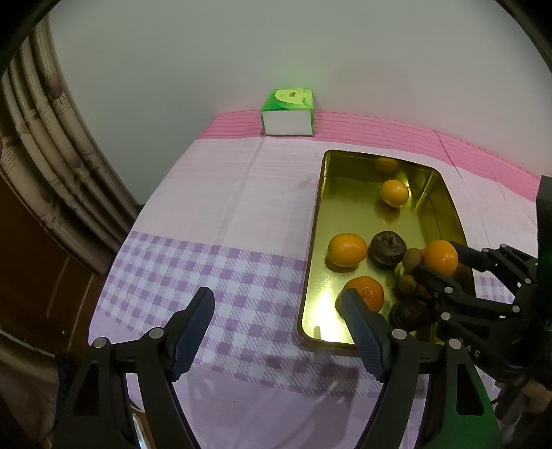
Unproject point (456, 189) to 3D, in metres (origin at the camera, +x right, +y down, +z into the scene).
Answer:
(0.319, -0.080, 0.271)

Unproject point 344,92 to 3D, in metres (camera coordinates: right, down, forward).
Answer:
(0.154, -0.321, 0.386)

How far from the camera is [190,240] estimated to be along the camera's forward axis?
0.261 meters

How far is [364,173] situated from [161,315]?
0.326 m

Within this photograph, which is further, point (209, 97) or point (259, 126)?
point (209, 97)

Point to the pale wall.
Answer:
(276, 48)

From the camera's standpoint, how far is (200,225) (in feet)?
0.898

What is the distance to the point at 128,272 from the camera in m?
0.242

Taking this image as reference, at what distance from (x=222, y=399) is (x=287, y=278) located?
0.476ft

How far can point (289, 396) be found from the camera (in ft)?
0.504

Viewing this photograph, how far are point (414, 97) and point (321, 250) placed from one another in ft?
1.441

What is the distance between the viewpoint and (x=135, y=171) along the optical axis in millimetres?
749

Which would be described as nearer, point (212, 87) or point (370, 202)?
point (370, 202)

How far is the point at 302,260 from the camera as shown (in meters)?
0.231

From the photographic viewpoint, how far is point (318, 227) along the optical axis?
25.2cm

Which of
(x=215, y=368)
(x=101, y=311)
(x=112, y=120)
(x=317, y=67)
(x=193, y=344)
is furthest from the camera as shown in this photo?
(x=112, y=120)

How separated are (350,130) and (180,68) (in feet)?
1.488

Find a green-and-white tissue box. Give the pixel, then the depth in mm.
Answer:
(287, 112), 341 mm

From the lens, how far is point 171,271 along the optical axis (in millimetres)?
238
